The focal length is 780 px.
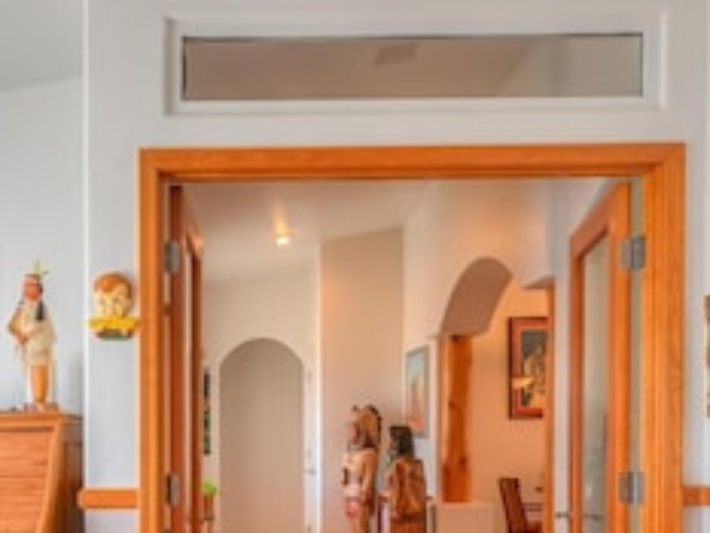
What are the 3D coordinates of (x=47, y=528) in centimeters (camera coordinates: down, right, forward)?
(77, -90, 209)

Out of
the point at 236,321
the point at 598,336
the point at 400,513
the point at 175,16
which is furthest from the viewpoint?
the point at 236,321

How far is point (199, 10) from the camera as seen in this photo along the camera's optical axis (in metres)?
2.54

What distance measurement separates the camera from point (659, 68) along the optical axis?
288cm

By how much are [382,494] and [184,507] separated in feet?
11.5

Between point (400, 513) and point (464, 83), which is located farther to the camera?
point (400, 513)

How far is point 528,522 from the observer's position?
285 inches

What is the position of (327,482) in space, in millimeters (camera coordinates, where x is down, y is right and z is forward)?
(1827, -240, 6570)

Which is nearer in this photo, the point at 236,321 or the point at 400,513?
the point at 400,513

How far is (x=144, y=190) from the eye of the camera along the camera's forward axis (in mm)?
2393

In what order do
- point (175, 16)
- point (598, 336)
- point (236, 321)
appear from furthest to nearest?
point (236, 321) > point (598, 336) > point (175, 16)

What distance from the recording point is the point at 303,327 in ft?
26.2

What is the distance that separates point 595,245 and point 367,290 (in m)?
3.85

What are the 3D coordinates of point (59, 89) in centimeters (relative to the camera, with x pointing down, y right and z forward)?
(-73, -121, 315)

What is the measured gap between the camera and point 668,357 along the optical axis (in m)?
2.73

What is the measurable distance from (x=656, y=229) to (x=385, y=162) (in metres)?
0.87

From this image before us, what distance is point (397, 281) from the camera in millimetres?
7151

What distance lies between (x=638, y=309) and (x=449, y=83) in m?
0.95

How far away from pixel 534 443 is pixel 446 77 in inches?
218

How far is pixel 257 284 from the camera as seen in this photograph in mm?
8014

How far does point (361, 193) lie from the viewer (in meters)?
5.71

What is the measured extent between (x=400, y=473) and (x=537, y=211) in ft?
6.72

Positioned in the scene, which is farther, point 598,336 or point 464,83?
point 598,336
